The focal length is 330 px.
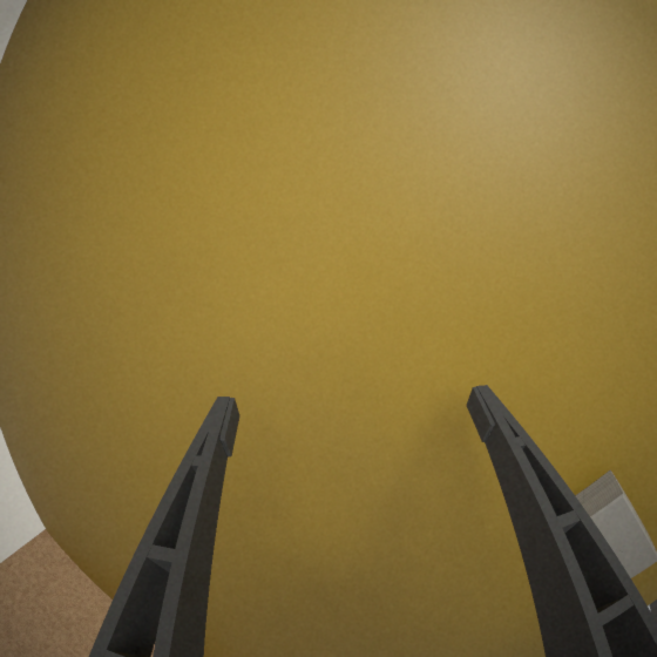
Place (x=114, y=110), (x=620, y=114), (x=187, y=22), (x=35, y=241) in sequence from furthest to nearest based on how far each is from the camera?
(x=35, y=241) > (x=114, y=110) > (x=187, y=22) > (x=620, y=114)

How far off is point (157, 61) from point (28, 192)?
200mm

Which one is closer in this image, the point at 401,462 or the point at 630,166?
the point at 630,166

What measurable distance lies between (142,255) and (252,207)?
0.076 m

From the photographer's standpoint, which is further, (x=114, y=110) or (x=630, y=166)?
(x=114, y=110)

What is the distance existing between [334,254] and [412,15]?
10.8 centimetres

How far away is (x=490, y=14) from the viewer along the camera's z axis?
0.074 metres

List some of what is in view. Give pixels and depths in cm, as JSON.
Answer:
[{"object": "block", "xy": [618, 523], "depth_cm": 8.8}]

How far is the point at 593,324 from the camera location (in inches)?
3.77

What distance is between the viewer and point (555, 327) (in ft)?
0.334

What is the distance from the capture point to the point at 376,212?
0.373 feet

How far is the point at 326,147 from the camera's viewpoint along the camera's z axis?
0.112m

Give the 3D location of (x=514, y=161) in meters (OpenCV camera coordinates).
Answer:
(0.066, -0.059, 0.092)

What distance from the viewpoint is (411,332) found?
0.121 m

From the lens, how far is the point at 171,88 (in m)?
0.125

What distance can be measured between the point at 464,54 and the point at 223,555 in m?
0.348

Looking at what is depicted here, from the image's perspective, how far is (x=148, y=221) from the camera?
0.491 ft

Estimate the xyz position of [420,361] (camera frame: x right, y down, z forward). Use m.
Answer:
(0.036, 0.013, 0.123)
